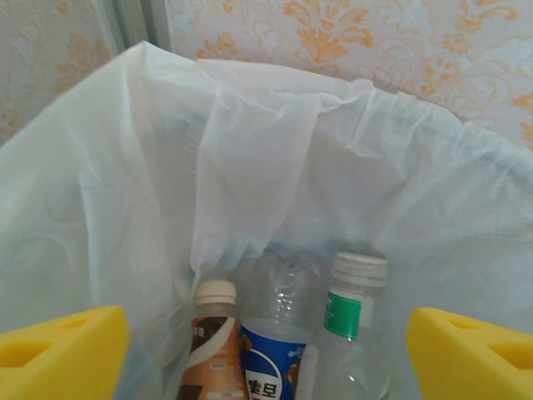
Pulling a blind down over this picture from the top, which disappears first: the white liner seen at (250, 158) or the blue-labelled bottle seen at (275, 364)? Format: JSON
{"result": "the white liner"}
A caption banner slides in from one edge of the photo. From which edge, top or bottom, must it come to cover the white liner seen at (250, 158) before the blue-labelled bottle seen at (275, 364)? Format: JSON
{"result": "top"}
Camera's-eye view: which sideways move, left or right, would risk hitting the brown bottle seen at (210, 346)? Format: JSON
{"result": "left"}
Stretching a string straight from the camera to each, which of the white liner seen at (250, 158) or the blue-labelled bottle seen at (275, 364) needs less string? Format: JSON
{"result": "the white liner"}
